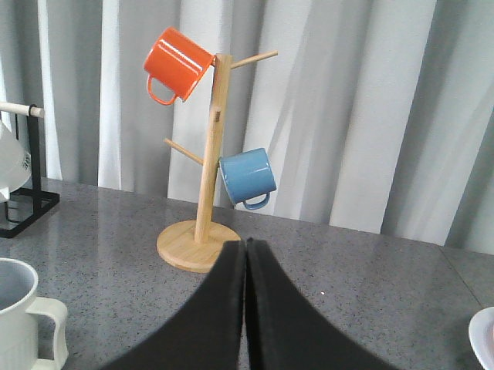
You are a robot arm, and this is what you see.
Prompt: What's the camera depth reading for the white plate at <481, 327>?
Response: 450 millimeters

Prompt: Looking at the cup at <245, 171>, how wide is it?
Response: 68 millimeters

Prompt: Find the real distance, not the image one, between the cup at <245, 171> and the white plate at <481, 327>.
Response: 342 millimeters

